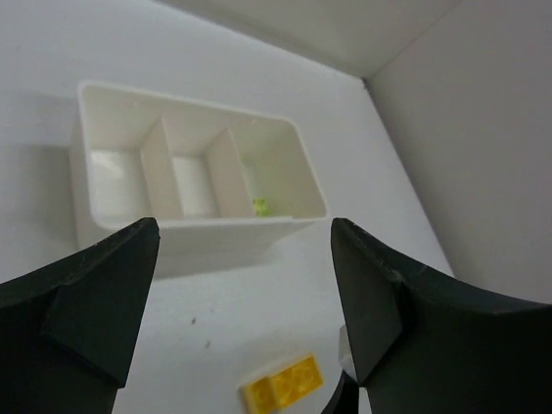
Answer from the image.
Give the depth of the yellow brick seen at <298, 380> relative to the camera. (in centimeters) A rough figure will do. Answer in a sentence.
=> Looking through the camera, the yellow brick seen at <298, 380> is about 38 cm away.
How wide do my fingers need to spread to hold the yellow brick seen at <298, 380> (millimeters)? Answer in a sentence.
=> Edge to edge, the yellow brick seen at <298, 380> spans 31 mm.
